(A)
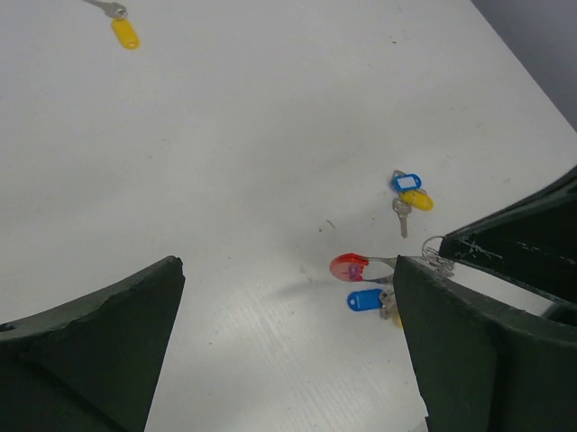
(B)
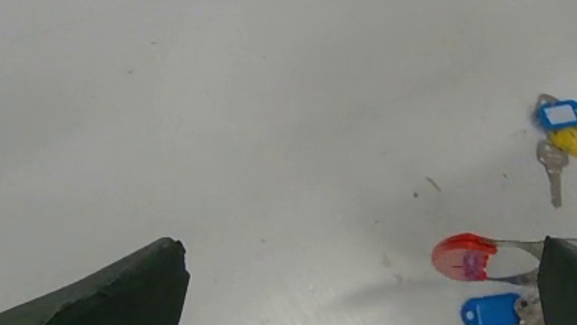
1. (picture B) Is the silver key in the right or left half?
Right.
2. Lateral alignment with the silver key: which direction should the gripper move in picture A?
Right.
